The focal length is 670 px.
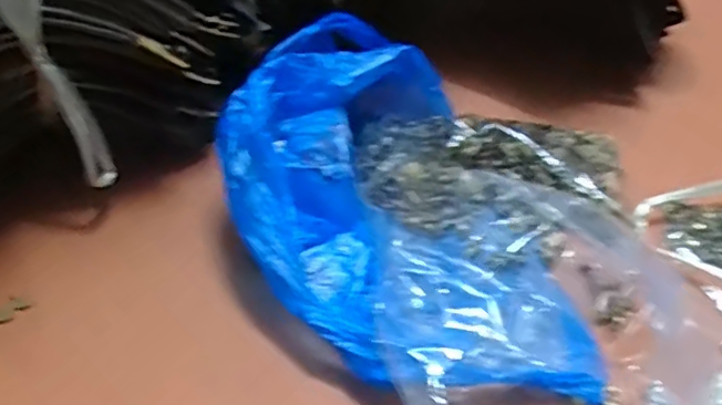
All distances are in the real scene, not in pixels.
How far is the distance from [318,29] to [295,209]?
0.121m

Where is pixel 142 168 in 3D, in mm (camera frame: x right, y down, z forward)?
(-135, -21, 412)

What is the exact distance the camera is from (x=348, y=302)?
32.8 cm

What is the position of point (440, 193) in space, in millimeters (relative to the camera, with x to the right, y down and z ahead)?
(48, -6, 404)

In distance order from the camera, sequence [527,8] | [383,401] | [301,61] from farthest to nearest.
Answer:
1. [527,8]
2. [301,61]
3. [383,401]

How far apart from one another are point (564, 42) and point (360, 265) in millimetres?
351

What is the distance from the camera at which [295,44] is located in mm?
393

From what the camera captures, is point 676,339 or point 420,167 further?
point 420,167

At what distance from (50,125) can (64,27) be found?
60 mm

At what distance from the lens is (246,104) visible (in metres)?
0.364

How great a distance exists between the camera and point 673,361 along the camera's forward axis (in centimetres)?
32.6

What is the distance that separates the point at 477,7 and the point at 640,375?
1.109 ft

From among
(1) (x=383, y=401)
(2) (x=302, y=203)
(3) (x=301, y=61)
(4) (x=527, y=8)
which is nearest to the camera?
(1) (x=383, y=401)

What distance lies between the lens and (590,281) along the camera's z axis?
356 millimetres

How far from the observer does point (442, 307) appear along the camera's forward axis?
338mm

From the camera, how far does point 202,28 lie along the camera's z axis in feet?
1.310

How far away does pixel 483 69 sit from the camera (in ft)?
1.946

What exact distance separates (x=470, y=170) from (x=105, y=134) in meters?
0.217

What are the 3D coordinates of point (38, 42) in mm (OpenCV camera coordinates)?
(-167, -83, 344)

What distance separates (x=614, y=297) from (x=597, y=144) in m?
0.122

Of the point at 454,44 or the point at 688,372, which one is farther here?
the point at 454,44

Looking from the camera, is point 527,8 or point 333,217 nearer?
point 333,217

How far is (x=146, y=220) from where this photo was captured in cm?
39.4
